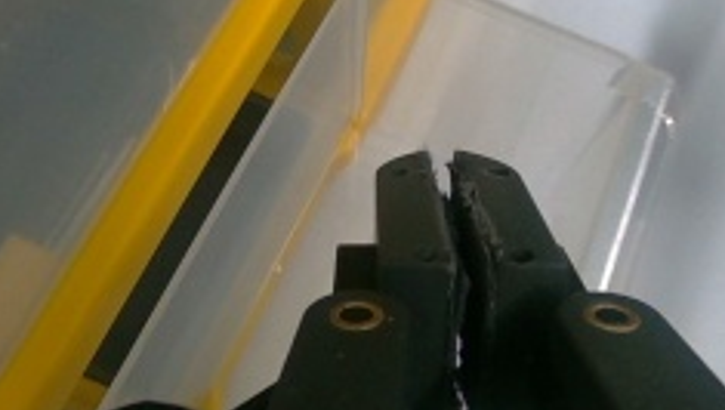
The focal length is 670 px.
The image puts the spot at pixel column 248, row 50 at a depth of 125 millimeters.
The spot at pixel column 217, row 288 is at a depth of 157 millimeters.
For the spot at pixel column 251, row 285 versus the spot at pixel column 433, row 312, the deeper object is the spot at pixel column 251, row 285.
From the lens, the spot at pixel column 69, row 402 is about 122 millimeters away.
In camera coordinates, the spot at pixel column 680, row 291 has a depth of 235 millimeters.
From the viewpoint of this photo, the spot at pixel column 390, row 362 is 64 millimeters away.
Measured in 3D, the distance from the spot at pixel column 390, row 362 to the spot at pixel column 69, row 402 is 82 millimeters.
